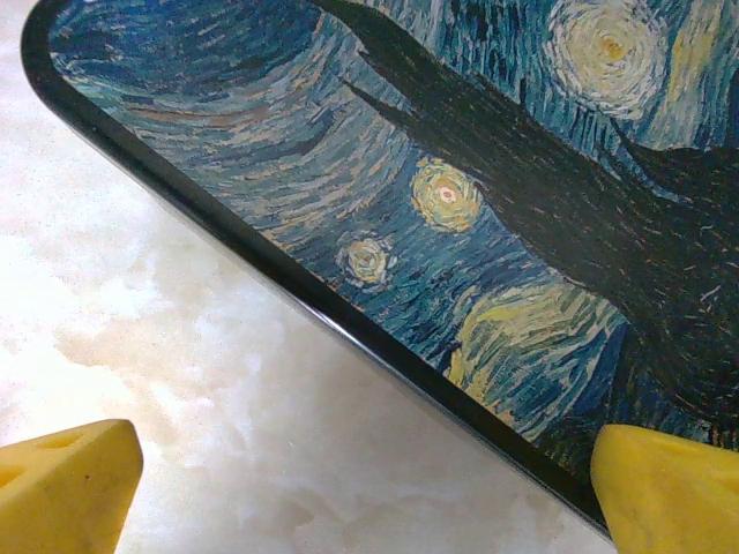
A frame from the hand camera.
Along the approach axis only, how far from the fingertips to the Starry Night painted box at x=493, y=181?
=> 2.5 cm
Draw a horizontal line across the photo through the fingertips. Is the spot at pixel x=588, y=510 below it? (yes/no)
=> Yes
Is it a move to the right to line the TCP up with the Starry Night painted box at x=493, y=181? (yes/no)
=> Yes
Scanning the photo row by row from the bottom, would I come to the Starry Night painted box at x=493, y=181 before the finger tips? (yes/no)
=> No
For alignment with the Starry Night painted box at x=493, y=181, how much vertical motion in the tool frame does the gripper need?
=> 4.9 cm up
